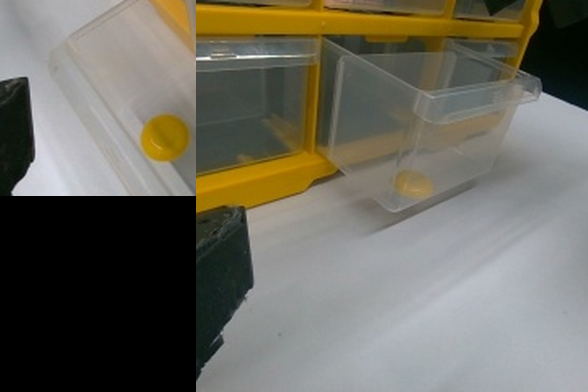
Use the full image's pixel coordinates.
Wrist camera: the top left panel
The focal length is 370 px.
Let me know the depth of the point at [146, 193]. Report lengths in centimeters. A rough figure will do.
Around 13 cm.

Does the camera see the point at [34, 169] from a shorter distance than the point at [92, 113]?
Nope.

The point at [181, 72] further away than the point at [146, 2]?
Yep.

